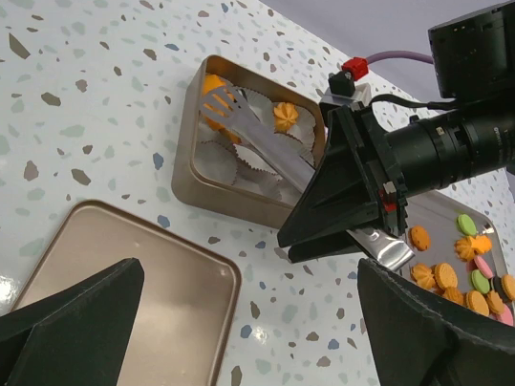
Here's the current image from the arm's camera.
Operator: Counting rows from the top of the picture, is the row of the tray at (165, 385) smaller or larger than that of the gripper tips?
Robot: Larger.
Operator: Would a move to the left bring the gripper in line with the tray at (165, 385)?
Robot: Yes.
